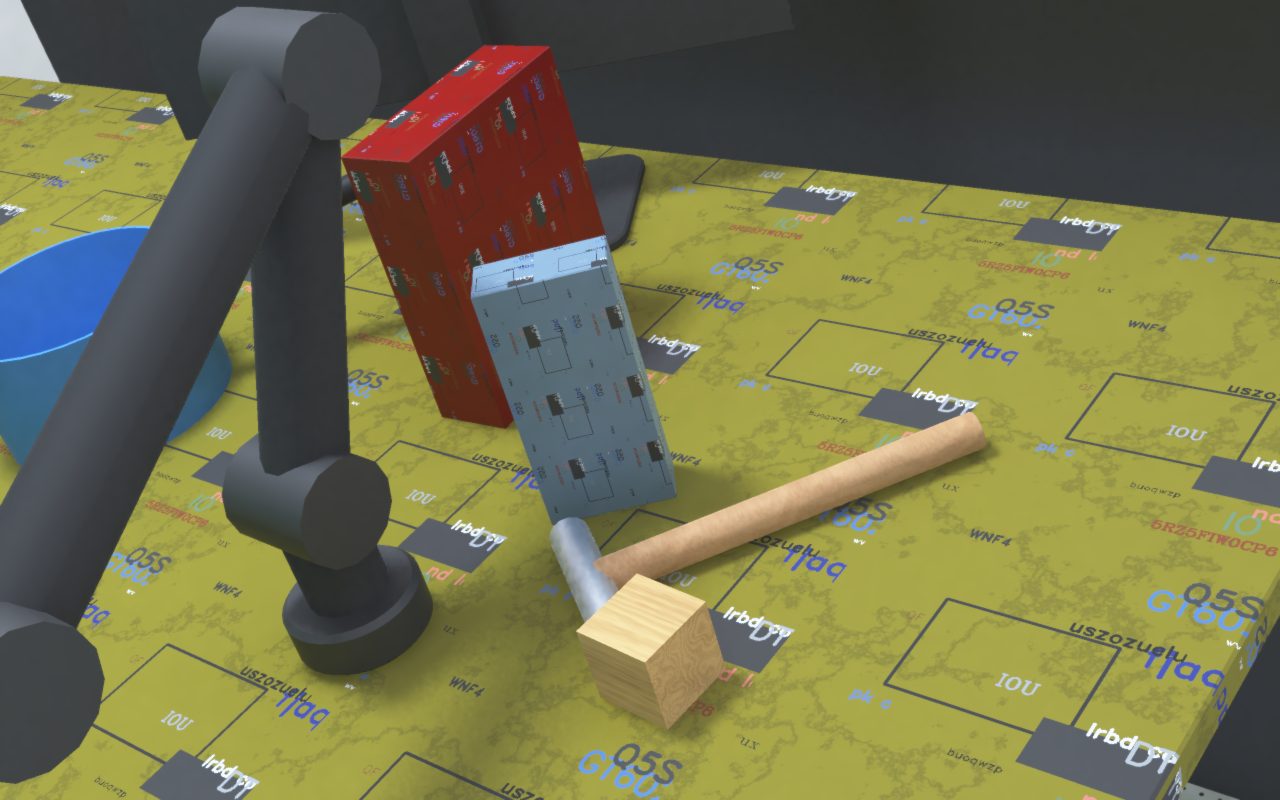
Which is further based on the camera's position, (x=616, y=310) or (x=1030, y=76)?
(x=1030, y=76)

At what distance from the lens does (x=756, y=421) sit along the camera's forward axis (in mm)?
1140

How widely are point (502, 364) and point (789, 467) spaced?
20.7 centimetres

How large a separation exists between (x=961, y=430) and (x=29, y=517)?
57.0cm

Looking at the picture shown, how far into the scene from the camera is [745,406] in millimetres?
1158

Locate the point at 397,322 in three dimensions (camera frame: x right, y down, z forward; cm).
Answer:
(-20.5, -6.6, 138.3)

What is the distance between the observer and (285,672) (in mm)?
1044

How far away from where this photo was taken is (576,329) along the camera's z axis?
1014 mm

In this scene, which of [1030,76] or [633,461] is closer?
[633,461]

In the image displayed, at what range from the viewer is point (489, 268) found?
1.02 meters

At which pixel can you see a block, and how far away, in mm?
[652, 650], 897 mm

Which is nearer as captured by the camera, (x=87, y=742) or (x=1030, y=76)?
(x=87, y=742)

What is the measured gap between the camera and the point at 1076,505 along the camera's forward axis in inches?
38.91

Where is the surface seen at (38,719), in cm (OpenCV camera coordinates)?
(-25.3, 13.4, 68.7)

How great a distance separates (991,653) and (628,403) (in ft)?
0.93

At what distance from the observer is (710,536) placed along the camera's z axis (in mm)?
1017

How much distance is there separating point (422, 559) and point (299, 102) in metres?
0.35

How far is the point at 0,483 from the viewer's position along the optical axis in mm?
1327
